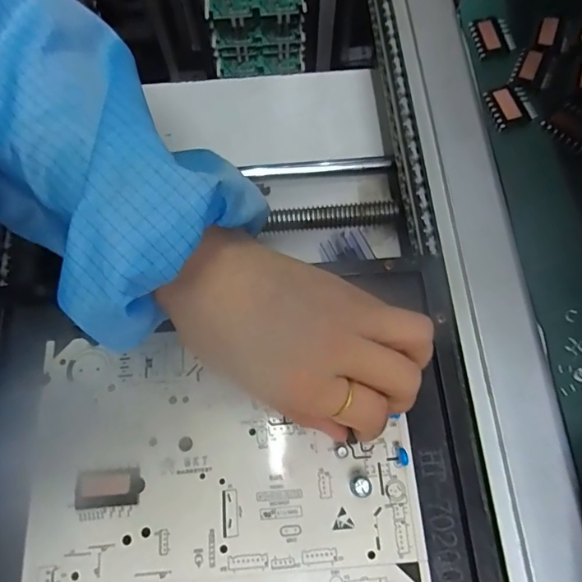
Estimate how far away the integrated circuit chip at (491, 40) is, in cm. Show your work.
Edge pixels: (471, 38), (508, 28)
Physical size ≈ 2.7 cm
Apparent size = sqrt((508 - 471)^2 + (38 - 28)^2) = 38 px
Focal length ≈ 470 px
Distance from the camera = focal length * physical size / apparent size = 470 * 2.7 / 38 = 33.4 cm
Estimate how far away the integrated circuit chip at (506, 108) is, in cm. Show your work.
Edge pixels: (502, 86), (519, 125)
Physical size ≈ 2.9 cm
Apparent size = sqrt((519 - 502)^2 + (125 - 86)^2) = 43 px
Distance from the camera = focal length * physical size / apparent size = 470 * 2.9 / 43 = 31.7 cm
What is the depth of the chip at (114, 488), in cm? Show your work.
Edge pixels: (74, 492), (145, 485)
Physical size ≈ 3.8 cm
Apparent size = sqrt((145 - 74)^2 + (492 - 485)^2) = 71 px
Distance from the camera = focal length * physical size / apparent size = 470 * 3.8 / 71 = 25.2 cm
